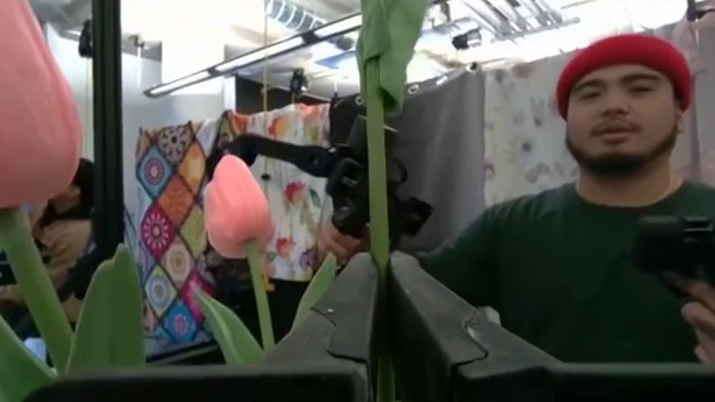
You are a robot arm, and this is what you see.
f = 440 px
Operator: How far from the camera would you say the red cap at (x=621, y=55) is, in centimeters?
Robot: It's 69.7 cm away.
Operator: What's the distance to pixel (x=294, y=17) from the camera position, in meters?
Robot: Maybe 3.584 m.
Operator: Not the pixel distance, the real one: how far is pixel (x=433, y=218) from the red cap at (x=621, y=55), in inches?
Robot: The distance is about 57.7 in.
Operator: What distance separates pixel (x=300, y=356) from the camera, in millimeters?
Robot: The depth is 60 mm.
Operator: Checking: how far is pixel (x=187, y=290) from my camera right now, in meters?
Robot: Around 3.206 m.
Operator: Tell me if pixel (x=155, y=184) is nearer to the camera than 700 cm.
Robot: yes
